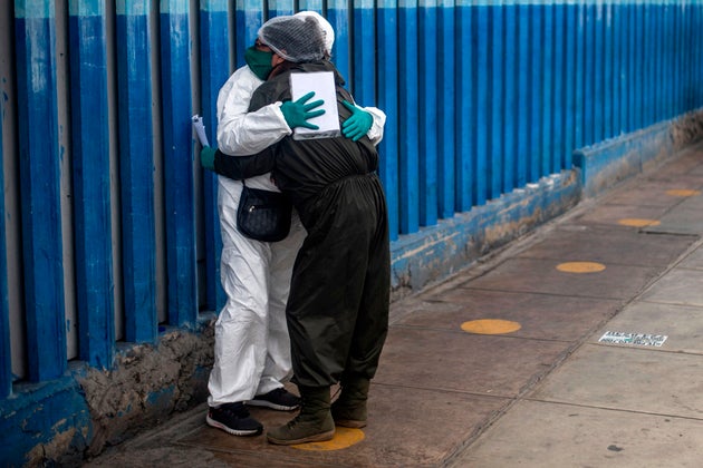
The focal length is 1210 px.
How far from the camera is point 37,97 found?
4.81m

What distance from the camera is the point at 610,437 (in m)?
5.22

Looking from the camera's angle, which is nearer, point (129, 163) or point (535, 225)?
point (129, 163)

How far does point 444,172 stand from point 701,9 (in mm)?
8431

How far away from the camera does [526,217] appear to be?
9.81 metres

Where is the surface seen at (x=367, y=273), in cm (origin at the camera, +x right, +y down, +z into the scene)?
(7, 17, 526)

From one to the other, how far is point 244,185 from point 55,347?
1.08m

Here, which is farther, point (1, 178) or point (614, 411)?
point (614, 411)

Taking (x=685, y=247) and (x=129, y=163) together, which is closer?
(x=129, y=163)

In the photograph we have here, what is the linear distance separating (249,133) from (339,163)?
0.40 m

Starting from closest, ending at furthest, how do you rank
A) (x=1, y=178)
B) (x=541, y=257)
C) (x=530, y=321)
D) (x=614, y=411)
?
(x=1, y=178) → (x=614, y=411) → (x=530, y=321) → (x=541, y=257)

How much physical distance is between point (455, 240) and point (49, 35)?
431 centimetres

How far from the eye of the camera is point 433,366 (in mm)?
6438

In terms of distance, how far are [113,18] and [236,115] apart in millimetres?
708

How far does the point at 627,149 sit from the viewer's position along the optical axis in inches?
488

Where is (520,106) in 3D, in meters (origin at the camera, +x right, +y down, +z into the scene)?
(1.36, -1.03, 9.76)

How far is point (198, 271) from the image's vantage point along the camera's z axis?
610 centimetres

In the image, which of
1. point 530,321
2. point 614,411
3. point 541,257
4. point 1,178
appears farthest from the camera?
point 541,257

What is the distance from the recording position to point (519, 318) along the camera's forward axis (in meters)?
7.36

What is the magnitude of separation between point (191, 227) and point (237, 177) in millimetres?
590

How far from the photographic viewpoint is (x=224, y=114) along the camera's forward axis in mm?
5262

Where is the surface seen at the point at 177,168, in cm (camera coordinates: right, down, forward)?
(-82, -31, 571)

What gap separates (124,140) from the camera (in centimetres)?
538
